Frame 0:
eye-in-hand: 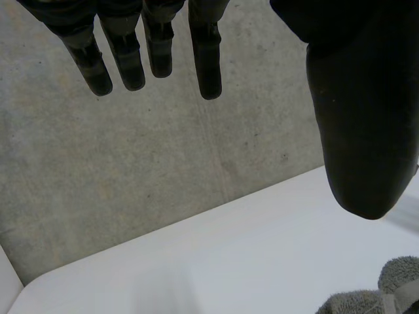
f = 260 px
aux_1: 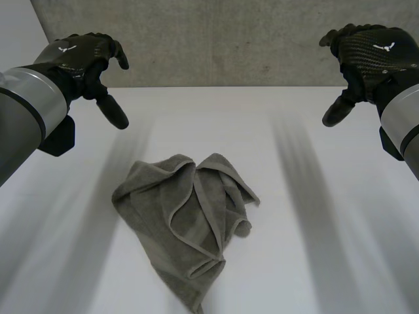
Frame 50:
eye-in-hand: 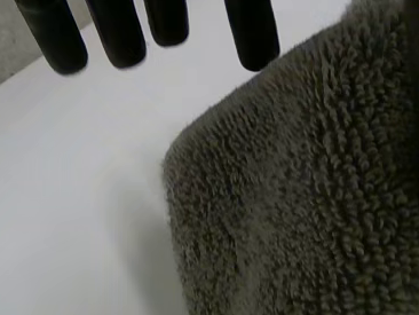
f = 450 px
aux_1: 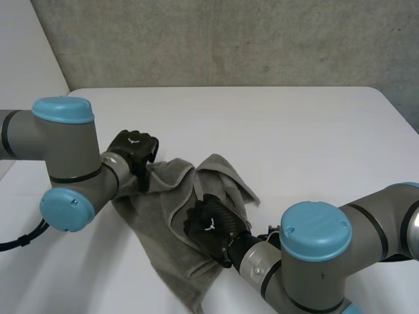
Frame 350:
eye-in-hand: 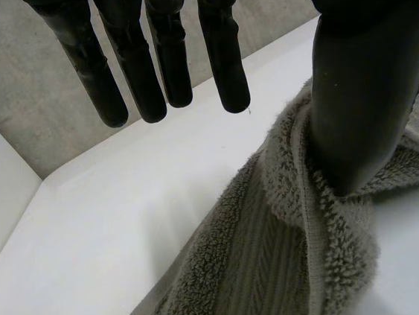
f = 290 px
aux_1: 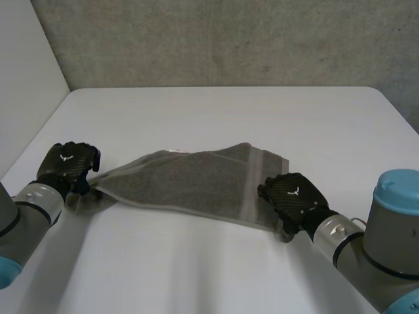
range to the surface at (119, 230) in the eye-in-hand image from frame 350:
27.8cm
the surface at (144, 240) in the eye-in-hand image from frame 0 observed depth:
67.2cm
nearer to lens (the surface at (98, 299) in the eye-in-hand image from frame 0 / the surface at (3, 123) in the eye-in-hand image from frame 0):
the surface at (98, 299) in the eye-in-hand image from frame 0
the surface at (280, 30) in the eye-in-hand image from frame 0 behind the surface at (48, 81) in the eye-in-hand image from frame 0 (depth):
13.3cm
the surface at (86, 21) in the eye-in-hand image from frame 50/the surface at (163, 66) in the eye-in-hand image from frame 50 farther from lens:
the surface at (86, 21) in the eye-in-hand image from frame 50
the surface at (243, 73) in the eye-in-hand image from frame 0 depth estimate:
70.5cm
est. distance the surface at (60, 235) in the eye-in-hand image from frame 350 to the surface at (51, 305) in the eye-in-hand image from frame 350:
11.3cm
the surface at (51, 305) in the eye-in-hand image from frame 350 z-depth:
23.2cm
